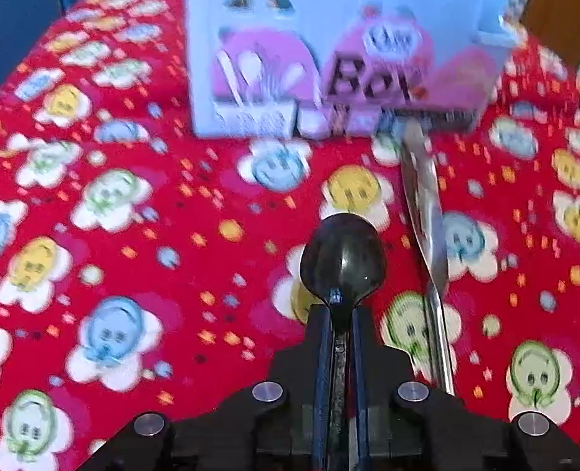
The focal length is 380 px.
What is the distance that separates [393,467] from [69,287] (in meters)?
0.142

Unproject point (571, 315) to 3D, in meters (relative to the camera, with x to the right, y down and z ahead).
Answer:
(0.130, 0.040, 0.143)

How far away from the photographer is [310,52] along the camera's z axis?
16.6cm

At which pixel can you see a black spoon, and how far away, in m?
[344,259], 0.129 m

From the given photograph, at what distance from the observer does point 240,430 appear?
72 millimetres

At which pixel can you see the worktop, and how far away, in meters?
(42,227), 0.163 meters

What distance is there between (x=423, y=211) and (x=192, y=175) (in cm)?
11.3

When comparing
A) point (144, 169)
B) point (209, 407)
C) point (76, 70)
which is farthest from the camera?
point (76, 70)

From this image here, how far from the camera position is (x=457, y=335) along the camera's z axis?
140 mm

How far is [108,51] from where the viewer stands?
262 millimetres

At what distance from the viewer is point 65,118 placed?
0.714 ft

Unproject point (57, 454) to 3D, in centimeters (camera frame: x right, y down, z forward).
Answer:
(-8.8, 7.9, 10.4)

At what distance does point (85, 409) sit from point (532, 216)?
0.229 meters

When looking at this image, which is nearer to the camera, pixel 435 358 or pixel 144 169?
pixel 435 358

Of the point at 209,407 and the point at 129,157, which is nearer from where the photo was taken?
the point at 209,407

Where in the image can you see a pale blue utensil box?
(341,40)

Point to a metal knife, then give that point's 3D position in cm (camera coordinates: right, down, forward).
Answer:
(429,227), at (6.2, -0.3, 16.5)

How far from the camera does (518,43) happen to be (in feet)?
0.576

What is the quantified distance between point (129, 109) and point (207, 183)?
0.338 ft

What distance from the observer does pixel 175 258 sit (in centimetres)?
15.8

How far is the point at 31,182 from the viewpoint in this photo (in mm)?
178
